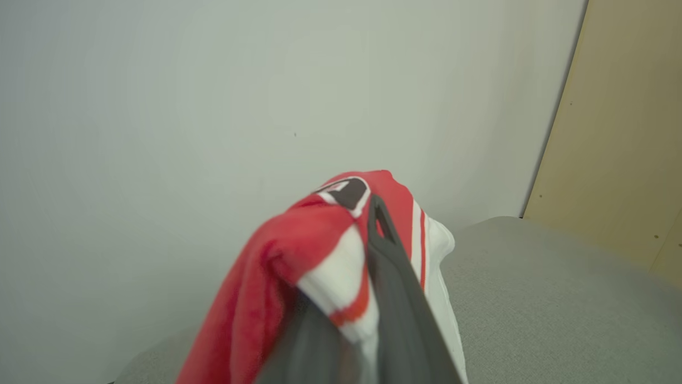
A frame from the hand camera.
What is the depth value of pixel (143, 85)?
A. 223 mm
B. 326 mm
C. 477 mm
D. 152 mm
B.
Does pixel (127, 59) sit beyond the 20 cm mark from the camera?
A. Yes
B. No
A.
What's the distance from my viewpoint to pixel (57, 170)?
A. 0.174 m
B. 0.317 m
B.
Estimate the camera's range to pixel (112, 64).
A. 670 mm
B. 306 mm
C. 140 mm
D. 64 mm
B.
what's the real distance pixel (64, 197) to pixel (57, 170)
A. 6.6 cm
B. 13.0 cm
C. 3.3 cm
C.
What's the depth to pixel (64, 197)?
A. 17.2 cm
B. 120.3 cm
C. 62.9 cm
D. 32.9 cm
D.
